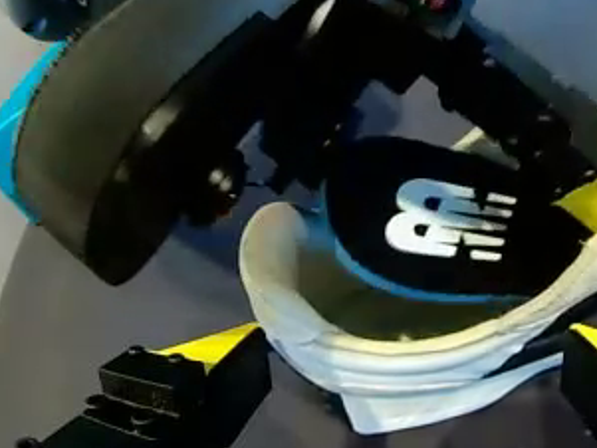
> What's farther from the viewpoint: the spot at pixel x=427, y=276 or the spot at pixel x=272, y=28?
1. the spot at pixel x=427, y=276
2. the spot at pixel x=272, y=28
1
> Give an estimate of the distance between the spot at pixel x=586, y=155 and the spot at pixel x=96, y=339.
1. 36.2 centimeters
2. 20.2 centimeters
1
> Which would the camera see as farther away: the spot at pixel x=96, y=339 or the spot at pixel x=570, y=147?
1. the spot at pixel x=570, y=147
2. the spot at pixel x=96, y=339
2
> I need to know which is nearer the camera, the spot at pixel x=586, y=155 or the spot at pixel x=143, y=306.
1. the spot at pixel x=586, y=155
2. the spot at pixel x=143, y=306
1
> How long would a straight line from the spot at pixel x=143, y=306 to the spot at pixel x=272, y=28 be?
1. 57.9 centimeters
2. 29.1 centimeters
2
> Could you estimate how far the spot at pixel x=399, y=112 is from the camera?
1. 33.2 centimeters
2. 103.0 centimeters
3. 58.5 centimeters
4. 18.9 centimeters
1
> Any idea how far the spot at pixel x=399, y=112 is from the spot at pixel x=427, y=276?
1. 5.3 centimeters
2. 52.2 centimeters
3. 24.4 centimeters
4. 11.4 centimeters
3
